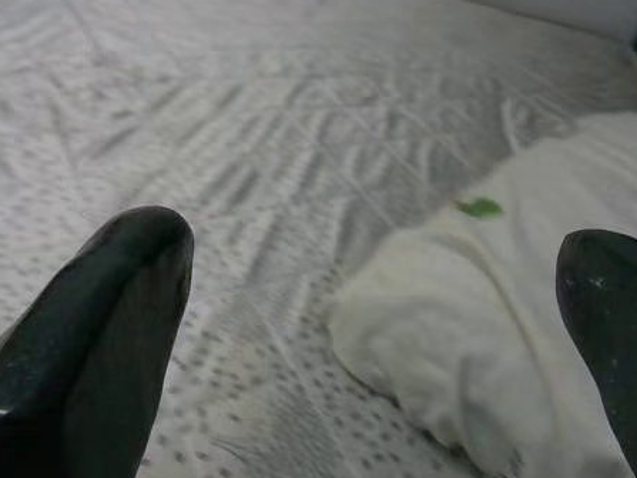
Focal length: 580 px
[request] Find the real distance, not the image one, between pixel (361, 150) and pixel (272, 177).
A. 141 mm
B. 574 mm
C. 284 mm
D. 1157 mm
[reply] A
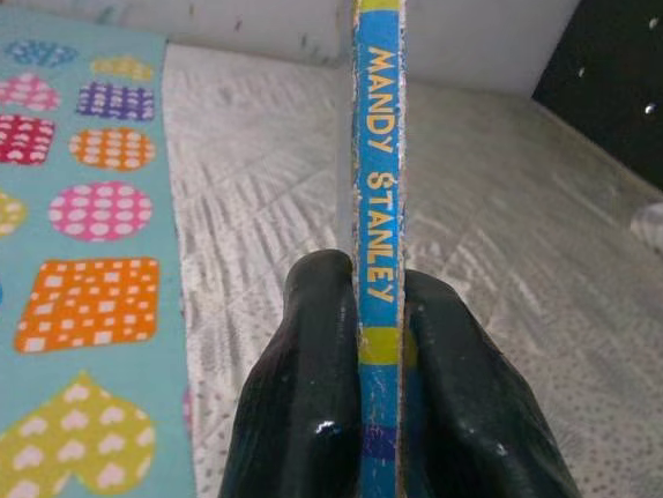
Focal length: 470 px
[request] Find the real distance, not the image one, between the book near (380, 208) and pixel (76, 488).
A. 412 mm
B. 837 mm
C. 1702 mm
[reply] A
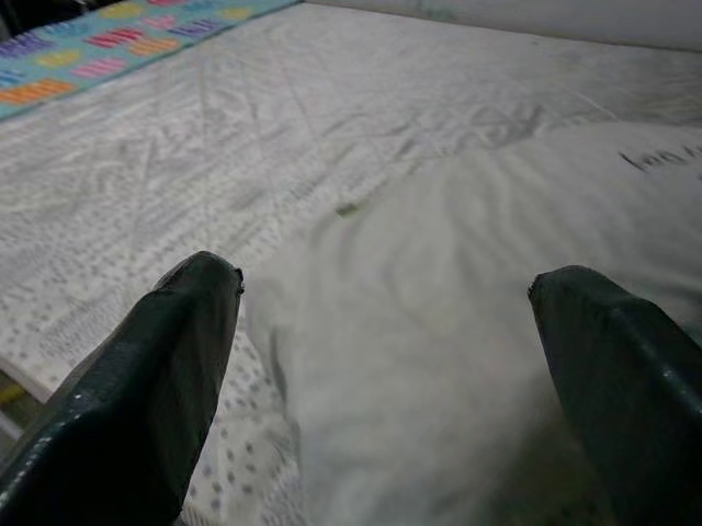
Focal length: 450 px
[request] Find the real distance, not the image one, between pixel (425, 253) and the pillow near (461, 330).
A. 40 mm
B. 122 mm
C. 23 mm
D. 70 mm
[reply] D
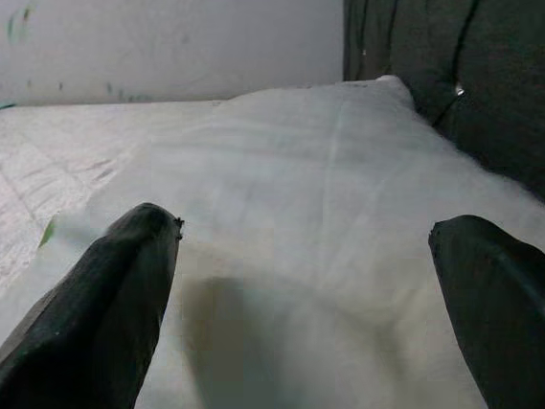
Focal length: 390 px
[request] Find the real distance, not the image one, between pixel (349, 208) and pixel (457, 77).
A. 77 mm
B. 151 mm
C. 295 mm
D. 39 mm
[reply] C
